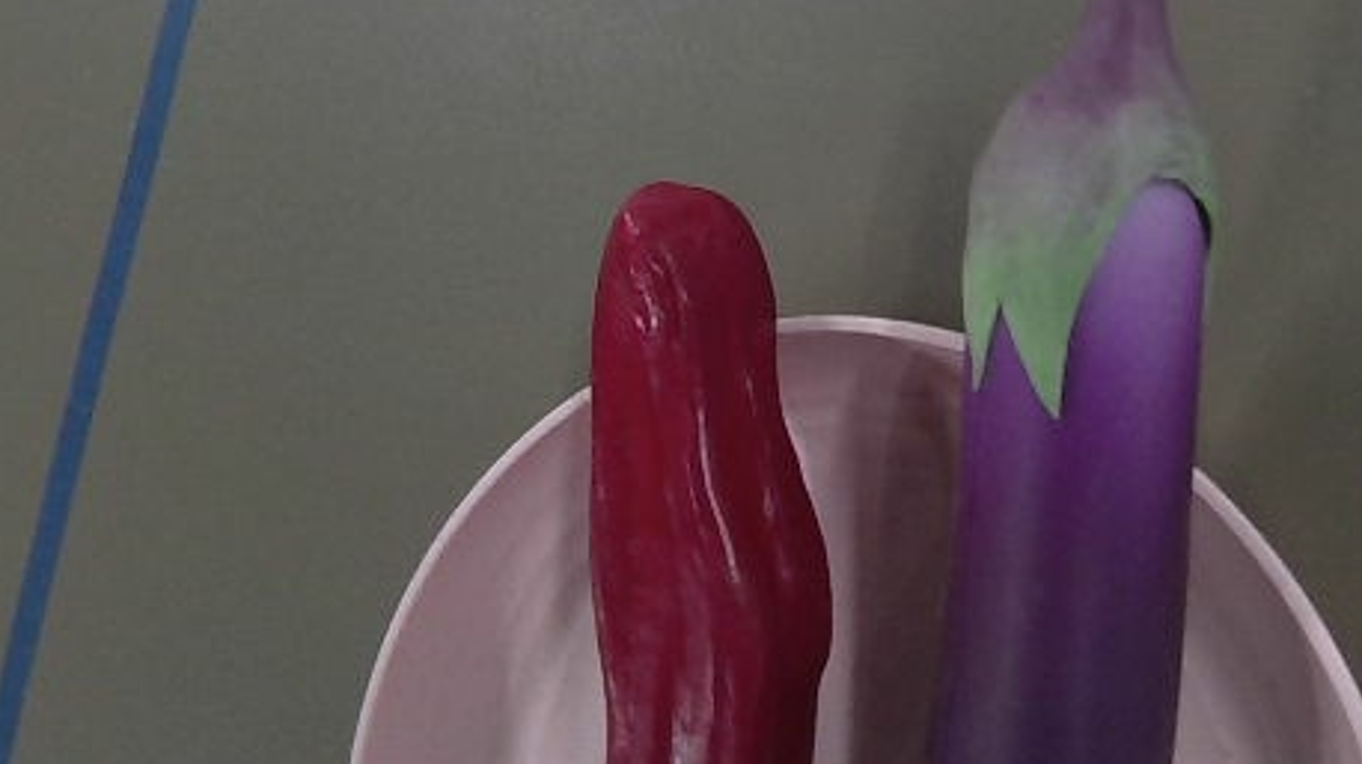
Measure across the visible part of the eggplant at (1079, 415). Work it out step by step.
True span: about 3.5 cm
Opposite edges: (964, 404), (1195, 427)
Span in pixels = sqrt((1195 - 964)^2 + (427 - 404)^2) = 232 px
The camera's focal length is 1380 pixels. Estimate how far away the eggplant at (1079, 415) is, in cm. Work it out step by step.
Depth = focal length * true span / span in pixels = 1380 * 3.5 / 232 = 20.8 cm
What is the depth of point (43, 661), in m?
0.35
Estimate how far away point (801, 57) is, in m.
0.30
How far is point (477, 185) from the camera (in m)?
0.32
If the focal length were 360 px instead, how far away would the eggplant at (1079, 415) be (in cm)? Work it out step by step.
Depth = focal length * true span / span in pixels = 360 * 3.5 / 232 = 5.4 cm
